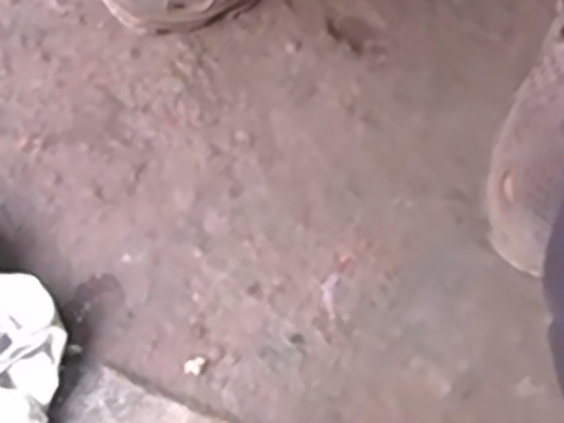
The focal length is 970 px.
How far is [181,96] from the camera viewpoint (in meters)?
0.632

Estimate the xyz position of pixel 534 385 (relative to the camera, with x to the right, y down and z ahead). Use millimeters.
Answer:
(149, 104, 592)

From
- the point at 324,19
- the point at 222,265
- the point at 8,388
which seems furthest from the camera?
the point at 324,19

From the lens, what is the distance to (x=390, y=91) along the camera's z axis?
0.653 metres

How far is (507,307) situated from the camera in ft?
1.987

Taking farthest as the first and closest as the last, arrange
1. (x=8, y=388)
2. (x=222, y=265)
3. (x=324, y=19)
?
(x=324, y=19), (x=222, y=265), (x=8, y=388)

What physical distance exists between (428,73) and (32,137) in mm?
265

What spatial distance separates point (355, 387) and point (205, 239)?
0.128 m

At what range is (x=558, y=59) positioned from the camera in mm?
599

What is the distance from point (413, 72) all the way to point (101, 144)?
8.37 inches

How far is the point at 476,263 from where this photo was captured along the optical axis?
2.004 ft

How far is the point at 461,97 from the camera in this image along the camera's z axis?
2.143ft

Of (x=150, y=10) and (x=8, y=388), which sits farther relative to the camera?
(x=150, y=10)

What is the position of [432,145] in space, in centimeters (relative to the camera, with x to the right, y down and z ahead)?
(9.5, -4.2, 64.0)

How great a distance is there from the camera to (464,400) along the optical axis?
581 mm

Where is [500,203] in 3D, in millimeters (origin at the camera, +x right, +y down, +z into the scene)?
(131, -4, 605)

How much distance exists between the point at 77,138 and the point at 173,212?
7.9 centimetres

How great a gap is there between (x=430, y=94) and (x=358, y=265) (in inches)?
5.20

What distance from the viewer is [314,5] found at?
2.190 ft

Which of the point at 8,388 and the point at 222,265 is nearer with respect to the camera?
the point at 8,388

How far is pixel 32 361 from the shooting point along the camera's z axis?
1.740ft

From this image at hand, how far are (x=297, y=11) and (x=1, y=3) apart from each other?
0.198 meters
